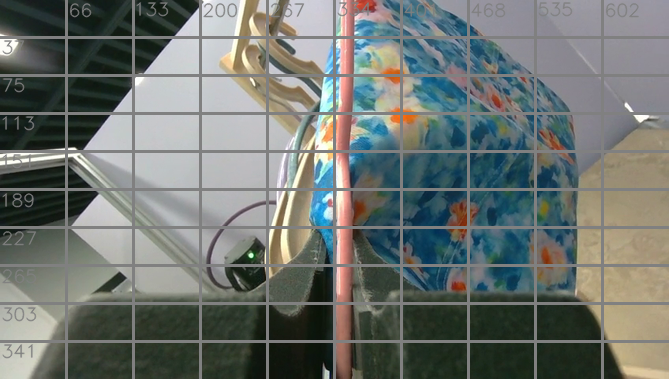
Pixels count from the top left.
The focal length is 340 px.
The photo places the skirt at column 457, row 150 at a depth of 16 cm.
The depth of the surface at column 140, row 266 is 97 cm.
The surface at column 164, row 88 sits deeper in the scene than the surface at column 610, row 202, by 21 cm.
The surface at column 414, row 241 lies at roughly 16 cm from the camera.
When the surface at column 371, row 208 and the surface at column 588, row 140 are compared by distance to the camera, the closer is the surface at column 371, row 208.
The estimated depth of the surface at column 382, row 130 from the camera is 14 cm.
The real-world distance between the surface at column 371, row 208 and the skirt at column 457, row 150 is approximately 5 cm.
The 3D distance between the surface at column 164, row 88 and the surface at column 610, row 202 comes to 100 cm.
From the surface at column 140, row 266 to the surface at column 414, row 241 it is 103 cm.
